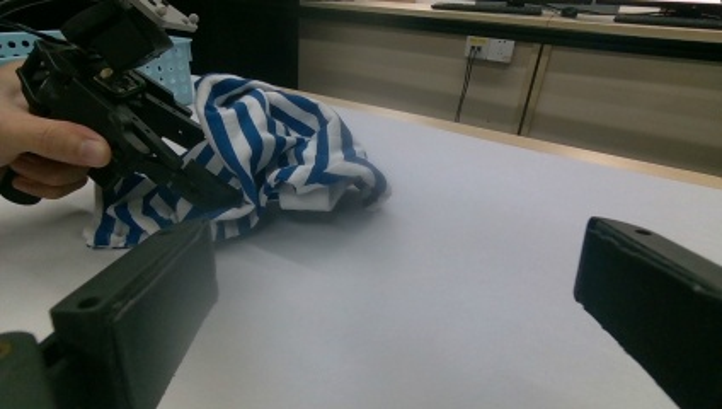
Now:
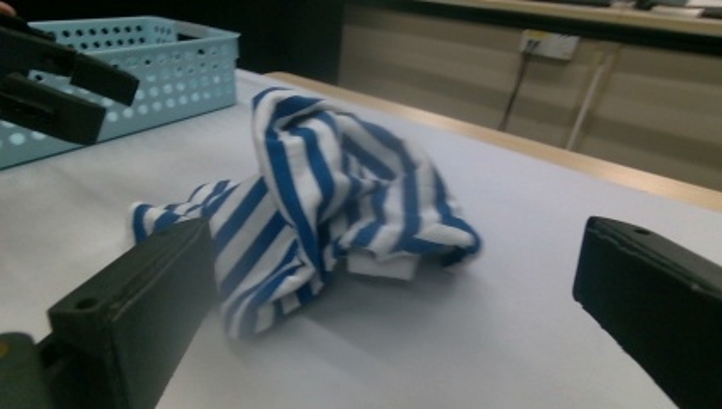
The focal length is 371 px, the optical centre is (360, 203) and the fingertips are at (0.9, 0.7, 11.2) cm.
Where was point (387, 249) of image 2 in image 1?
[303, 182]
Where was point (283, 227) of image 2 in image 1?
[231, 178]
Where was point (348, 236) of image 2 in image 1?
[273, 174]
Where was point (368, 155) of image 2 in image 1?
[293, 120]
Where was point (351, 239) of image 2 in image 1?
[275, 176]
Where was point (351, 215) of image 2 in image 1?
[281, 165]
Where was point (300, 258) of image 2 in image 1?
[244, 199]
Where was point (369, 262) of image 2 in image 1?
[294, 197]
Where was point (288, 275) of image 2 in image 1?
[232, 207]
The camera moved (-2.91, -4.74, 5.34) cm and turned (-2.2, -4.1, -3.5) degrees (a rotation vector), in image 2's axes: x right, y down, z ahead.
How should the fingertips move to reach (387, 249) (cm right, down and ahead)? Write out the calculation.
Match in image 1: (303, 182)
Lens distortion: small
With the camera's turn undone = (303, 182) rotated by (2.2, 4.1, 3.5) degrees = (332, 165)
Disparity in y = 165 - 249 = -84 px
Pixels from centre = 165 - 203 = -38 px
Depth = (focal length × move down - pixels from centre × move ahead) / disparity = (371 × (-4.74) - (-38) × 5.34) / (-84) = (-1758.54 - (-202.92)) / (-84) = -1555.62 / (-84) = 18.5 cm
Right of the camera = (x - centre x) × depth / focal length = (387 - 360) × 18.5 / 371 = 1.3 cm
Down from the camera = (y - centre y) × depth / focal length = (249 - 203) × 18.5 / 371 = 2.3 cm
Offset = (right, down, depth) - fingertips = (1.3, 2.3, 18.5) - (0.9, 0.7, 11.2) = (0.4, 1.6, 7.3) cm
Between the fingers? no
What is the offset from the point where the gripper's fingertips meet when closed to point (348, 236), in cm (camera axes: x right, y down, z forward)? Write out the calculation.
Match in image 1: (273, 174)
Lens distortion: small
With the camera's turn undone = (273, 174) rotated by (2.2, 4.1, 3.5) degrees = (303, 156)
Disparity in y = 156 - 236 = -80 px
Pixels from centre = 156 - 203 = -47 px
Depth = (focal length × move down - pixels from centre × move ahead) / disparity = (371 × (-4.74) - (-47) × 5.34) / (-80) = (-1758.54 - (-250.98)) / (-80) = -1507.56 / (-80) = 18.8 cm
Right of the camera = (x - centre x) × depth / focal length = (348 - 360) × 18.8 / 371 = -0.6 cm
Down from the camera = (y - centre y) × depth / focal length = (236 - 203) × 18.8 / 371 = 1.7 cm
Offset = (right, down, depth) - fingertips = (-0.6, 1.7, 18.8) - (0.9, 0.7, 11.2) = (-1.5, 1.0, 7.6) cm
Between the fingers? no
